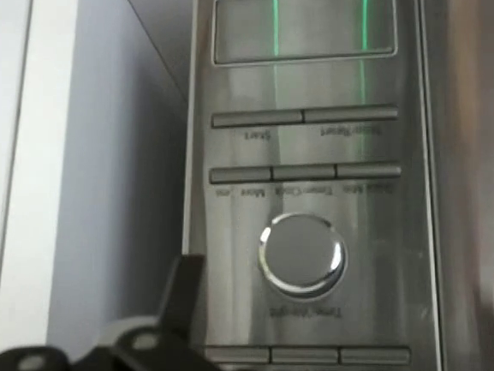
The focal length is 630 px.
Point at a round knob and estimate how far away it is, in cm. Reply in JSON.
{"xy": [303, 254], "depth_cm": 20.2}
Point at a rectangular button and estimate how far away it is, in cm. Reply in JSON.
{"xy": [238, 173], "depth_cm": 22.5}
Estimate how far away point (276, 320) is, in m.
0.210
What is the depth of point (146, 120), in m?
0.319
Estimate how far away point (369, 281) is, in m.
0.208
